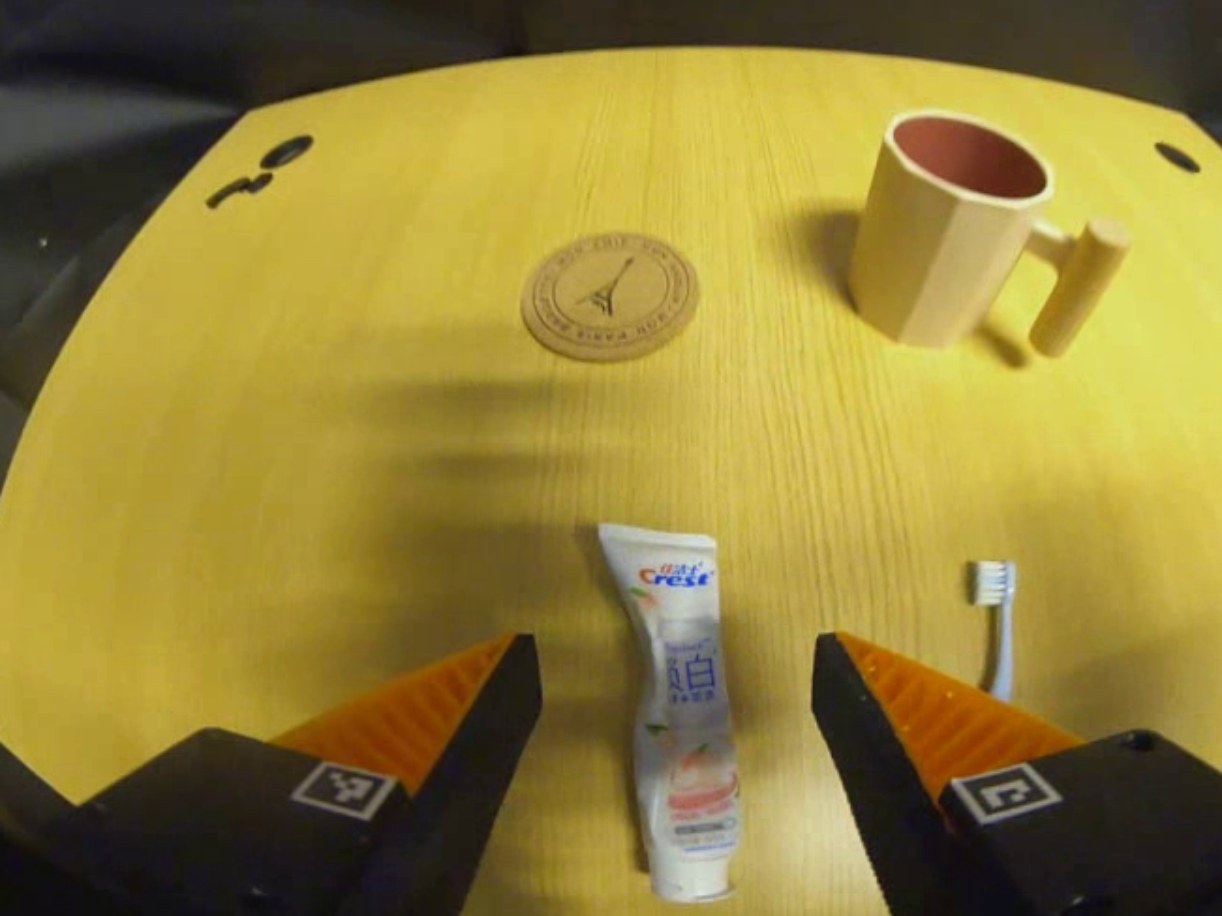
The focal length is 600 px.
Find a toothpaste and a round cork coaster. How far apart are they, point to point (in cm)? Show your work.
Toothpaste: at (682, 706), depth ≈ 17.3 cm
Round cork coaster: at (611, 293), depth ≈ 30.7 cm
Difference in the image plane ≈ 17.8 cm
Depth difference = 30.7 − 17.3 = 13.4 cm
Total distance = √(difference in the image plane² + depth difference²) = √(17.8² + 13.4²) = 22.3 cm
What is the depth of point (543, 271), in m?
0.317
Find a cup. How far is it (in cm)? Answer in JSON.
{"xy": [952, 226], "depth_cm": 22.4}
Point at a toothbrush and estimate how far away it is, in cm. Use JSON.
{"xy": [1003, 654], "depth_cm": 19.3}
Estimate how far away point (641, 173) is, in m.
0.377
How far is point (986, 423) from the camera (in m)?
0.263
